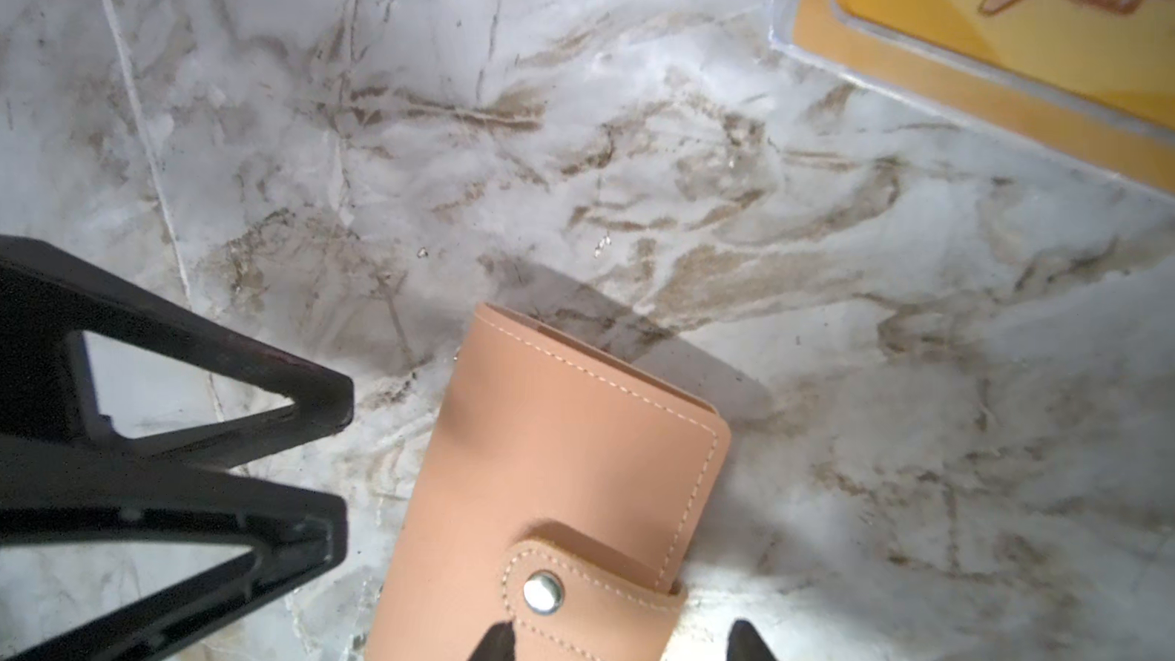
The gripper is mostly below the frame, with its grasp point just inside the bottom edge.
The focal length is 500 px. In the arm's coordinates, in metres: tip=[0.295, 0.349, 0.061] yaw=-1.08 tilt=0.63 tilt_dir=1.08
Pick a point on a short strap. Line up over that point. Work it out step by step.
Short strap: pixel (598, 619)
Where the gripper would land: (658, 610)
Offset right in the image ≈ -0.013 m
Offset up in the image ≈ -0.003 m
Image right, in the arm's axes = (cos(yaw), sin(yaw)) = (cos(-1.08), sin(-1.08)) = (0.471, -0.882)
Image up, in the arm's axes = (-sin(yaw), cos(yaw)) = (0.882, 0.471)
Move = offset right × image right + offset up × image up = -0.013 × (0.471, -0.882) + (-0.003) × (0.882, 0.471) = (-0.009, 0.010) m
Goal = tip + move = (0.295, 0.349) + (-0.009, 0.010) = (0.286, 0.359) m
Length of the move = √((-0.009)² + 0.010²) = 0.013 m
Lined up before moving (within 0.02 m)? 0.013 < 0.02, so yes
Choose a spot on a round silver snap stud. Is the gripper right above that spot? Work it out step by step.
Round silver snap stud: pixel (544, 591)
Where the gripper would land: (658, 610)
Offset right in the image ≈ -0.026 m
Offset up in the image ≈ 0.002 m
Image right, in the arm's axes = (cos(yaw), sin(yaw)) = (cos(-1.08), sin(-1.08)) = (0.471, -0.882)
Image up, in the arm's axes = (-sin(yaw), cos(yaw)) = (0.882, 0.471)
Move = offset right × image right + offset up × image up = -0.026 × (0.471, -0.882) + 0.002 × (0.882, 0.471) = (-0.010, 0.024) m
Goal = tip + move = (0.295, 0.349) + (-0.010, 0.024) = (0.285, 0.373) m
Length of the move = √((-0.010)² + 0.024²) = 0.026 m
Lined up (within 0.02 m)? 0.026 ≥ 0.02, so no
